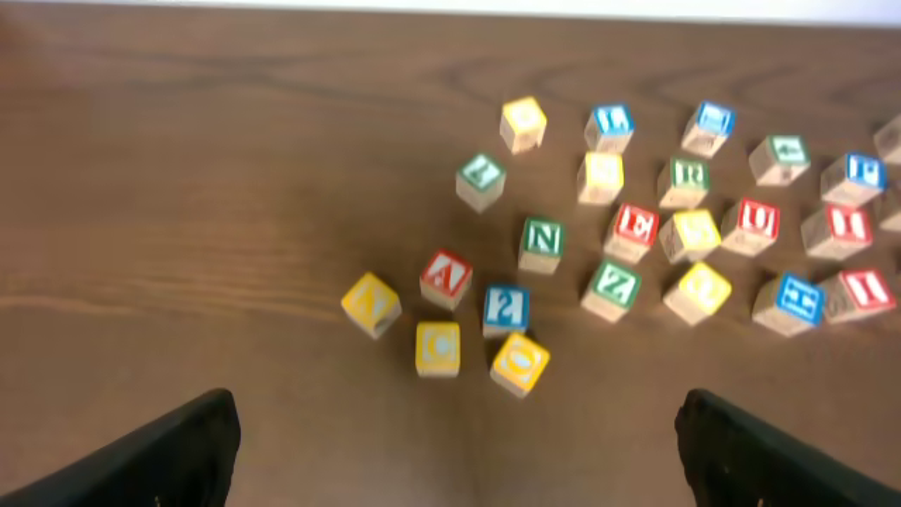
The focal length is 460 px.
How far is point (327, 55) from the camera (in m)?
0.466
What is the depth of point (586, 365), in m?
0.336
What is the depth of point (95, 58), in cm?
46.2
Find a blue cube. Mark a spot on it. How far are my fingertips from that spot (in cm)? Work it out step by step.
Where the fingertips would meet: at (449, 415), depth ≈ 9.5 cm
Blue cube: at (506, 309), depth ≈ 32.2 cm
Ahead = object depth - fingertip depth = 32.2 - 9.5 = 22.7 cm
Right of the fingertips ≈ 3.7 cm
Down from the fingertips ≈ 0.5 cm
Distance = √(ahead² + right² + down²) = √(22.7² + 3.7² + 0.5²) = 23.0 cm
